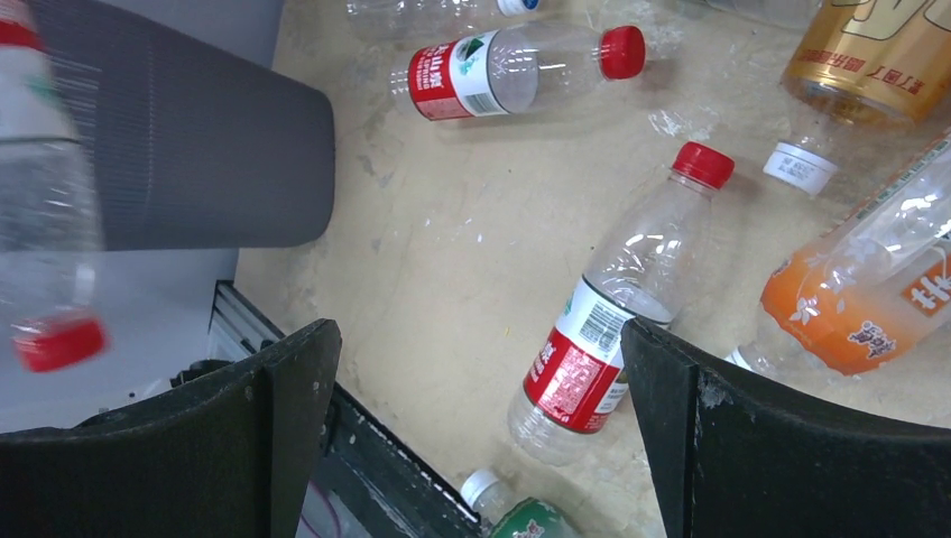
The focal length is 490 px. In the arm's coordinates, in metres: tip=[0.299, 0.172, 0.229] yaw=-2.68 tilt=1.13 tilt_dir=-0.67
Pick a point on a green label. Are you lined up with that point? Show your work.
Green label: at (533, 515)
Spot straight below the gripper: (707, 316)
Error right in the picture ≈ -0.110 m
Error up in the picture ≈ -0.143 m
Picture right, in the arm's axes = (cos(yaw), sin(yaw)) = (cos(-2.68), sin(-2.68)) = (-0.895, -0.445)
Picture up, in the arm's axes = (-sin(yaw), cos(yaw)) = (0.445, -0.895)
Move = error right × picture right + error up × picture up = -0.110 × (-0.895, -0.445) + (-0.143) × (0.445, -0.895) = (0.035, 0.177) m
New position = tip + move = (0.299, 0.172) + (0.035, 0.177) = (0.334, 0.349) m
Distance to move = √(0.035² + 0.177²) = 0.180 m
Lined up (within 0.02 m)? 0.180 ≥ 0.02, so no
